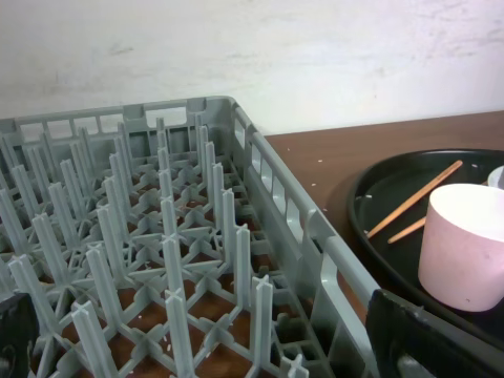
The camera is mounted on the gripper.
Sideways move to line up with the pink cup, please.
19.4 cm right
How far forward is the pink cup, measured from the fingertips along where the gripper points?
About 12.4 cm
